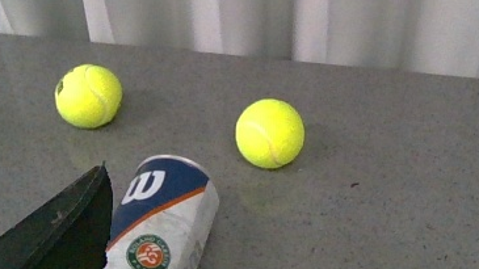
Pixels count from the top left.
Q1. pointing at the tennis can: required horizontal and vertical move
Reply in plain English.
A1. 90 mm left and 209 mm down to line up with the tennis can.

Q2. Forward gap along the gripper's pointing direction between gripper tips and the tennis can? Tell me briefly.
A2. Close to 190 mm.

